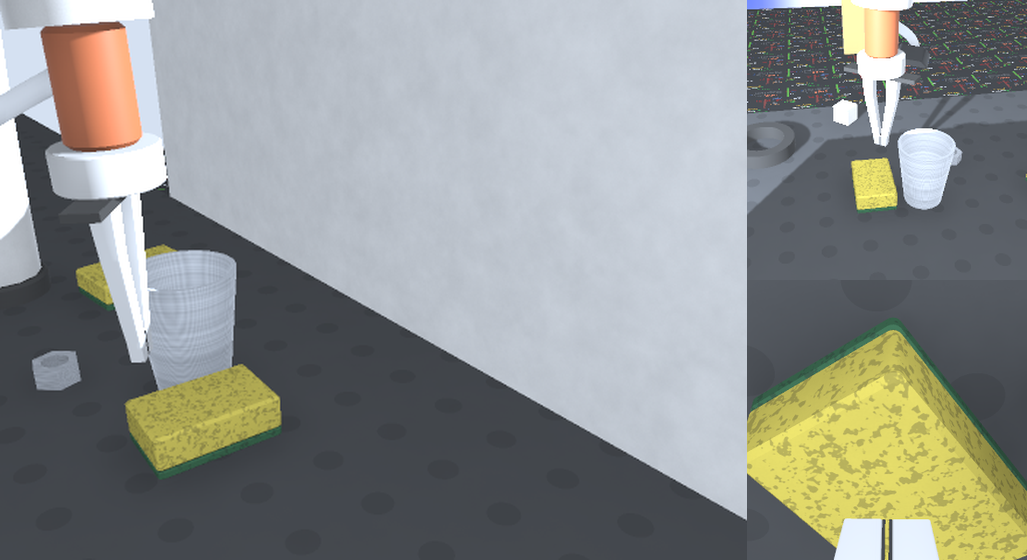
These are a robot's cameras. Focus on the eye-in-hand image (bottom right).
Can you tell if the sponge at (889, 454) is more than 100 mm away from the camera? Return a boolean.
true

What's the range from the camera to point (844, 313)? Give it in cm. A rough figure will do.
17 cm.

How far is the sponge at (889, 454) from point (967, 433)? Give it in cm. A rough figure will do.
Roughly 3 cm.

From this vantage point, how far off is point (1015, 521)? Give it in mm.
I'd say 189 mm.

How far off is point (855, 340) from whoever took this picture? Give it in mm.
I'd say 177 mm.

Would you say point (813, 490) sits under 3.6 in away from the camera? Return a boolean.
false

